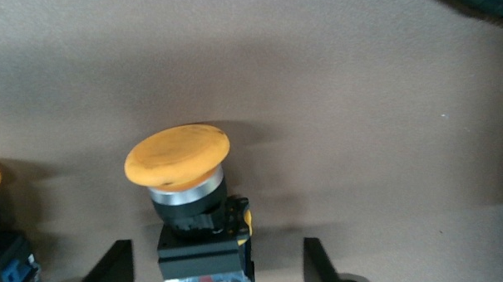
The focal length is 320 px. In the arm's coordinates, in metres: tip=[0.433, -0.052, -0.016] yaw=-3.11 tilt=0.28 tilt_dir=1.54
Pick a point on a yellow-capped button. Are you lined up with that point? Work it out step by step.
Yellow-capped button: at (189, 199)
Where the gripper would land: (219, 248)
Offset right in the image ≈ -0.006 m
Offset up in the image ≈ 0.050 m
Image right, in the arm's axes = (cos(yaw), sin(yaw)) = (cos(-3.11), sin(-3.11)) = (-1.000, -0.032)
Image up, in the arm's axes = (-sin(yaw), cos(yaw)) = (0.032, -1.000)
Move = offset right · image right + offset up · image up = -0.006 · (-1.000, -0.032) + 0.050 · (0.032, -1.000) = (0.008, -0.050) m
Target = tip + move = (0.433, -0.052) + (0.008, -0.050) = (0.441, -0.102) m
Length of the move = √(0.008² + (-0.050)²) = 0.051 m
Lined up (within 0.02 m)? 0.051 ≥ 0.02, so no
